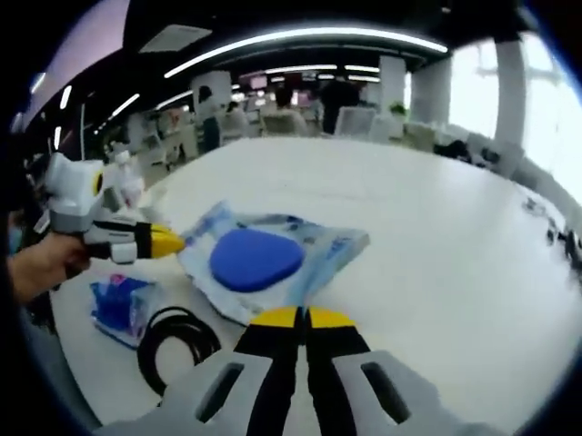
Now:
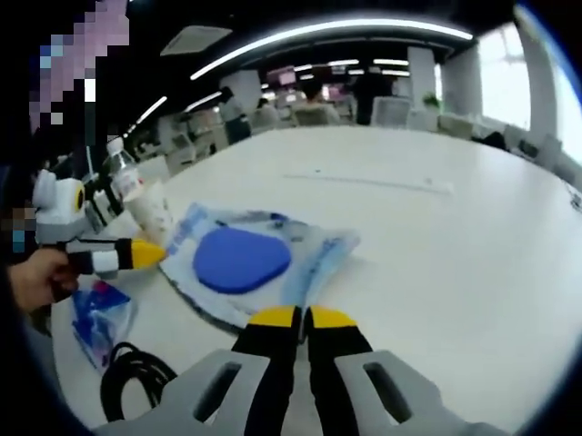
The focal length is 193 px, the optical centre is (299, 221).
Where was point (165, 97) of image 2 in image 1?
[138, 94]
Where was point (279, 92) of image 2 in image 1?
[249, 94]
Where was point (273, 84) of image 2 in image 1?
[244, 87]
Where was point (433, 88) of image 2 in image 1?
[401, 96]
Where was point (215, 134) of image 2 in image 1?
[183, 135]
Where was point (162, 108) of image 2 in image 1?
[133, 105]
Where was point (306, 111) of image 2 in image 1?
[275, 117]
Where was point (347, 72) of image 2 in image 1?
[317, 77]
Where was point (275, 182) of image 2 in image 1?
[254, 193]
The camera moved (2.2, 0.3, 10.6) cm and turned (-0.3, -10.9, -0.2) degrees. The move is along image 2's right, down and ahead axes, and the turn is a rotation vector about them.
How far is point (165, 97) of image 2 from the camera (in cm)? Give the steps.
Match in image 1: (138, 94)
Lens distortion: too large to triangulate
Depth by eye ≈ 342.5 cm
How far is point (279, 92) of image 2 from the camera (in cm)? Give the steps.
Match in image 1: (249, 94)
Lens distortion: too large to triangulate
Depth by eye ≈ 283.1 cm
